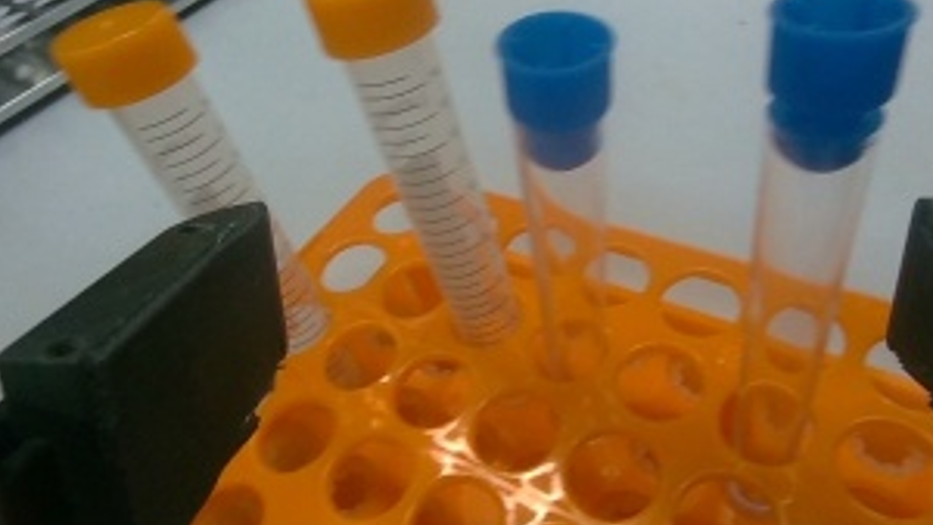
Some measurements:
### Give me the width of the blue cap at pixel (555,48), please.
1.4 centimeters.

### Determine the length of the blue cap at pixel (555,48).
2.3 centimeters.

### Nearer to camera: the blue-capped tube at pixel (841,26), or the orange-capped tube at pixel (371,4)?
The blue-capped tube.

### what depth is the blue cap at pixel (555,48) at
9.8 centimeters.

